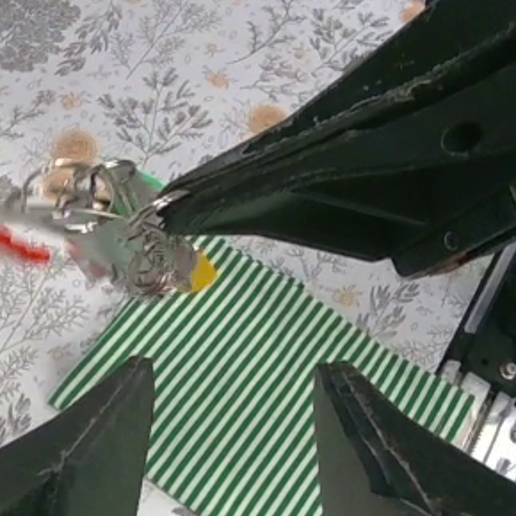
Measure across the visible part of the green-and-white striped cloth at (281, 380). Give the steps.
True size ≈ 19.3 cm
Endpoints: (187, 507), (334, 310)
Size in pixels = √((334 − 187)² + (507 − 310)²) = 246 px
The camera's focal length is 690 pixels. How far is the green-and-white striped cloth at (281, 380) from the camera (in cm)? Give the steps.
Distance from the camera = focal length × true size ÷ size in pixels = 690 × 19.3 ÷ 246 = 54.1 cm
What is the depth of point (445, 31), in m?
0.17
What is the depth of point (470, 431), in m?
0.56
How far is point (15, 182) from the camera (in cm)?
59.3
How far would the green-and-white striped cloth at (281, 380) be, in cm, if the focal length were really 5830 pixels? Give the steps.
Distance from the camera = focal length × true size ÷ size in pixels = 5830 × 19.3 ÷ 246 = 457.4 cm
